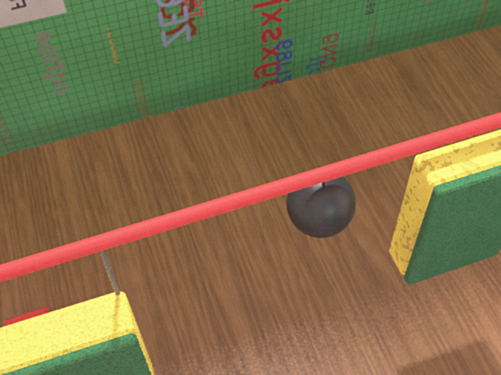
[INFO] the ball breadth: 3.3 centimeters.
[INFO] true distance the ball at [322, 208] to the sponge at [450, 209]: 6.9 centimeters.
